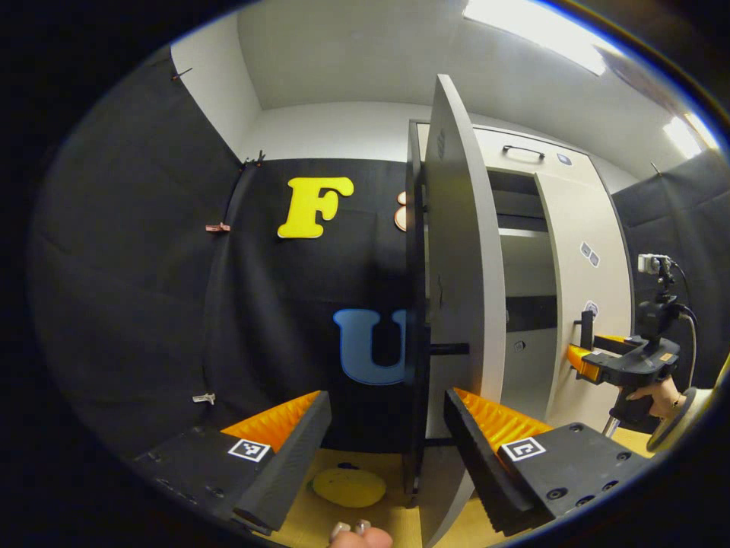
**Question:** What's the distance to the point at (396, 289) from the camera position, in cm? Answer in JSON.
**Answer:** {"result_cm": 91.9}

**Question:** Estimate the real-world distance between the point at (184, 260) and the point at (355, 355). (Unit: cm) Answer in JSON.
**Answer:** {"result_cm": 71.8}

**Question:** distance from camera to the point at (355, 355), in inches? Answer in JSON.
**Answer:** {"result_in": 33.4}

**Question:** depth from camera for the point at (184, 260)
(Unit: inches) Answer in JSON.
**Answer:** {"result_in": 25.6}

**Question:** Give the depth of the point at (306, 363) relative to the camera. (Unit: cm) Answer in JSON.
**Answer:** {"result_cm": 82.5}

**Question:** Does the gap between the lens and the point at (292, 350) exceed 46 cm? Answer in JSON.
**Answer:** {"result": true}

